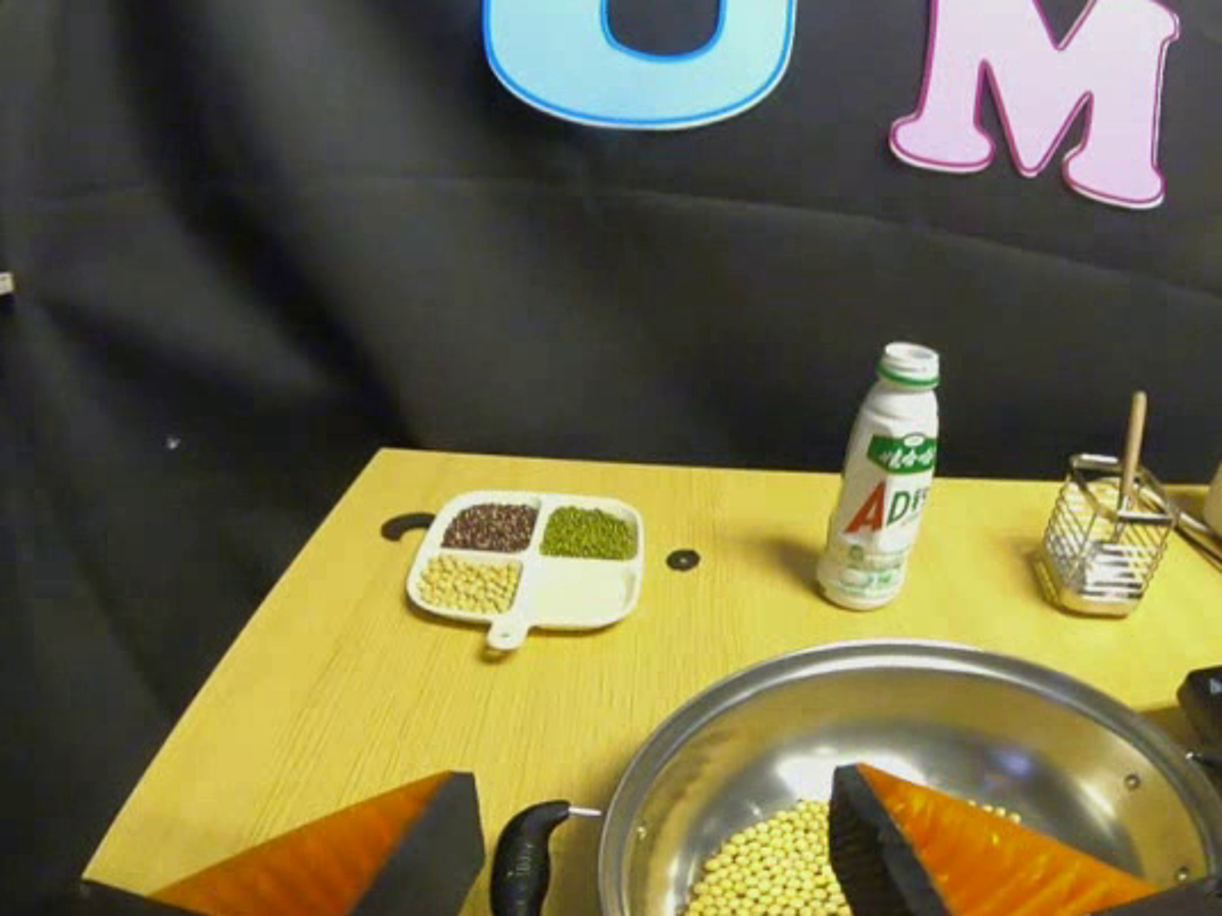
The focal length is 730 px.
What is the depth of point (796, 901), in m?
0.273
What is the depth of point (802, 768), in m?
0.339
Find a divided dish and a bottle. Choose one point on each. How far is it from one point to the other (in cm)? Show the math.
Divided dish: at (531, 558), depth ~ 50.7 cm
Bottle: at (880, 480), depth ~ 46.2 cm
Difference in the image plane ~ 24.4 cm
Depth difference = 50.7 - 46.2 = 4.5 cm
Distance = sqrt(difference in the image plane**2 + depth difference**2) = sqrt(24.4**2 + 4.5**2) = 24.8 cm
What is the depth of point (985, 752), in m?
0.334
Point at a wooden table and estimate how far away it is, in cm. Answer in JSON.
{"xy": [382, 706], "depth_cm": 38.1}
